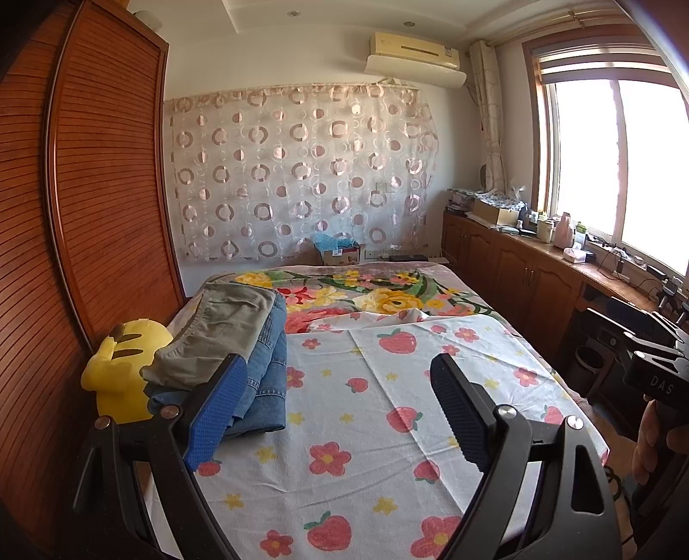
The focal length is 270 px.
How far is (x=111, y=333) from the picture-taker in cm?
52.1

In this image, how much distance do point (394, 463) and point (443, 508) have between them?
87 mm

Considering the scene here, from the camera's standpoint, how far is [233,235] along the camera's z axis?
202.9 centimetres

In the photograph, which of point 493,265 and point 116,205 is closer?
point 116,205

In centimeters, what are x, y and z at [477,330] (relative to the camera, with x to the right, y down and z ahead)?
(30.0, 8.4, 52.0)

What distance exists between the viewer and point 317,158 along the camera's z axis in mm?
1889

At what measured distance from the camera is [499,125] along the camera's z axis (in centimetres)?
159.7

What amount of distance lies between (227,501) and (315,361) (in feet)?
0.914

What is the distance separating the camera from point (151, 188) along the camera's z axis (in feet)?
2.931

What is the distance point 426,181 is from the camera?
2.064 m

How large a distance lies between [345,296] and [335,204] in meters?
1.096

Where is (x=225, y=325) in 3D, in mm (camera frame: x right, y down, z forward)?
(-166, 50, 366)

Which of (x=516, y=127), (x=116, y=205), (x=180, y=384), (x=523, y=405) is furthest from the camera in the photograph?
(x=516, y=127)

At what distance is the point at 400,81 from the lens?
167.5 cm

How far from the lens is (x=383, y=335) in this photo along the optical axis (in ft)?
1.707

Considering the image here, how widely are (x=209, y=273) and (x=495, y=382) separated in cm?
224.1

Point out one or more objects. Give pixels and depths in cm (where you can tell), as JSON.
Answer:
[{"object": "wooden wardrobe", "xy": [99, 194]}, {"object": "bin", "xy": [588, 366]}, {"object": "yellow plush toy", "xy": [121, 371], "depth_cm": 41.4}, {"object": "floral blanket", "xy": [379, 297], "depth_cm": 122.4}]

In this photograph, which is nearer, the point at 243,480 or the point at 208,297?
the point at 243,480
